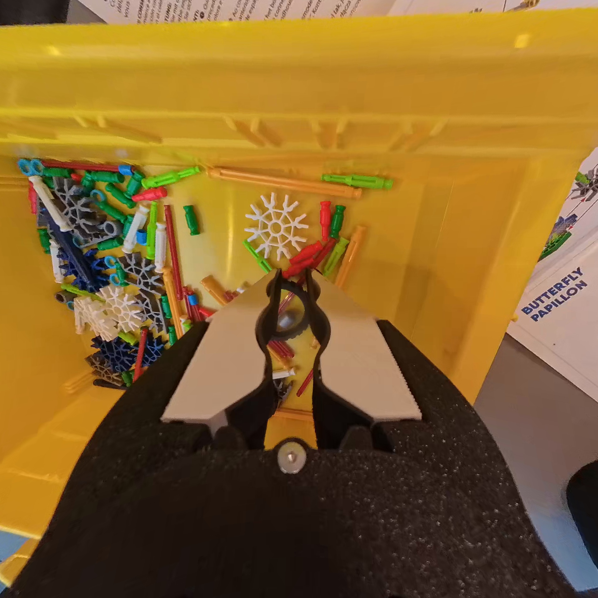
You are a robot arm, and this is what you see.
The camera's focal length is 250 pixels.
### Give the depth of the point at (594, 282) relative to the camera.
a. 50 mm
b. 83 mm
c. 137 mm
c

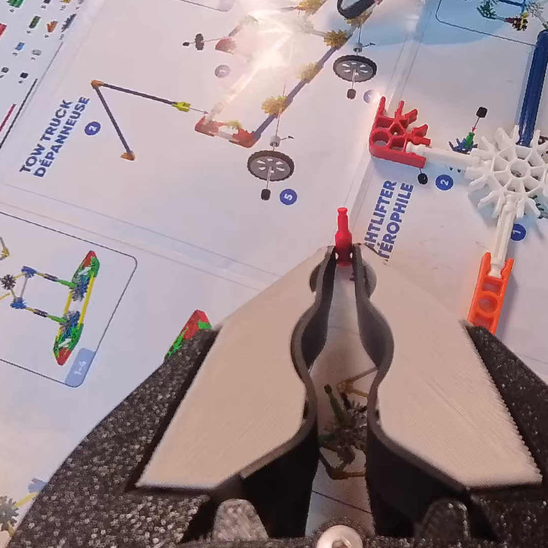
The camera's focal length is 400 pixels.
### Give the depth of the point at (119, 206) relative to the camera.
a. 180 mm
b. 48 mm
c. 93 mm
a

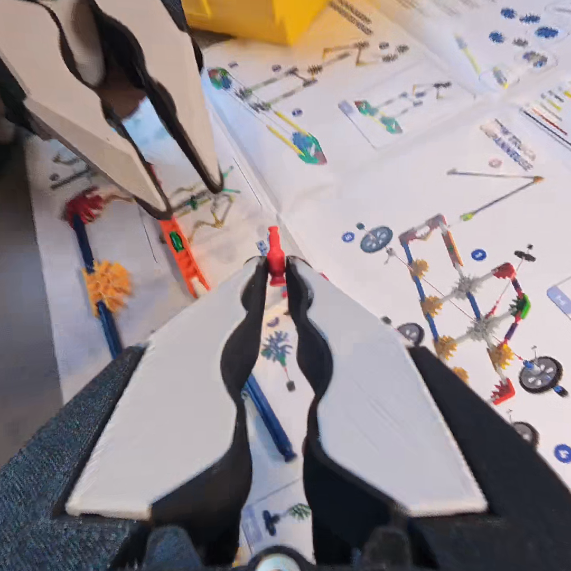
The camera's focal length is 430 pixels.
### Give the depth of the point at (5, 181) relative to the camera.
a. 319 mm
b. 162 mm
a

